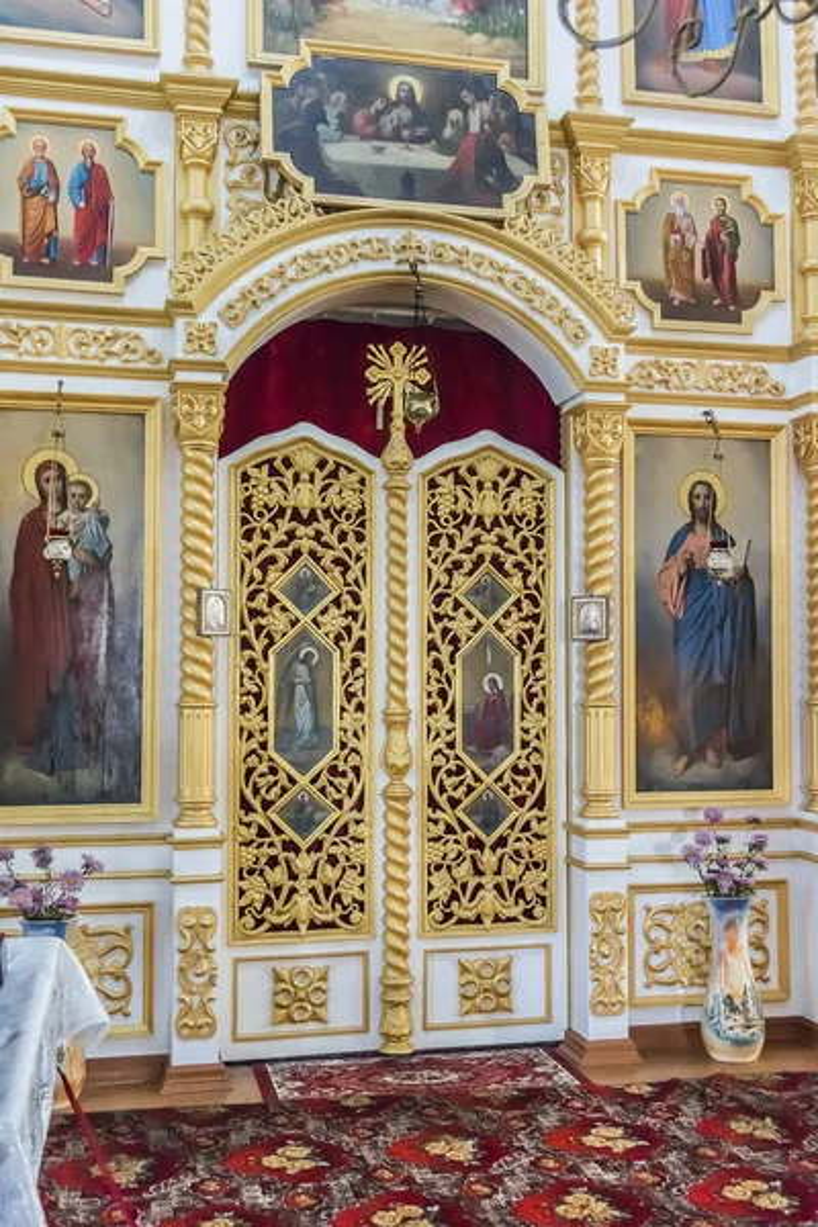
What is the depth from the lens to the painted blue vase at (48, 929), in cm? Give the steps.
Edge pixels: (21, 925), (67, 930)
Physical size across the line of sight ~ 17.4 cm
Apparent size = sqrt((67 - 21)**2 + (930 - 925)**2) = 46 px
Focal length ~ 1250 px
Depth = focal length * physical size / apparent size = 1250 * 17.4 / 46 = 472.8 cm
